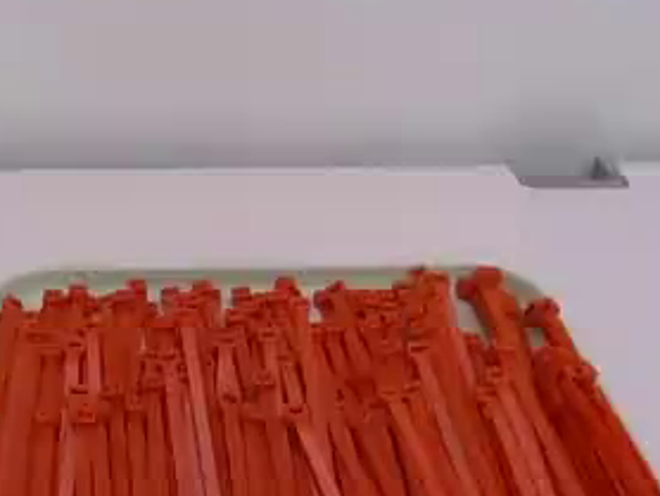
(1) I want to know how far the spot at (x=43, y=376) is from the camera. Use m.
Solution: 0.370 meters
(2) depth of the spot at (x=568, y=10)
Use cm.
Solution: 57.7 centimeters
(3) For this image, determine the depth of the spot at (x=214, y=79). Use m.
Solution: 0.556 meters
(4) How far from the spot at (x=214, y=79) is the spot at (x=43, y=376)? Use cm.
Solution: 24.6 centimeters
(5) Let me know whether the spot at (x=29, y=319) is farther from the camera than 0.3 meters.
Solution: yep
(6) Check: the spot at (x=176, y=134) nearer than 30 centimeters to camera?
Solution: nope
